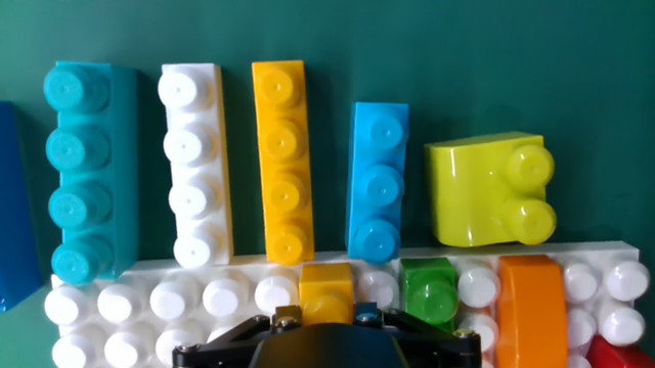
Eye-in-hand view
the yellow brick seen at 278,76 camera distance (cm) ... 26.5
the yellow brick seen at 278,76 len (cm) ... 12.2
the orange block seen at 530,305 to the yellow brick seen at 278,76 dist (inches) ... 8.0
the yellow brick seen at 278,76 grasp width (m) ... 0.030
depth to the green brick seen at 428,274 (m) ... 0.286
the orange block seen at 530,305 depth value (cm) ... 28.1
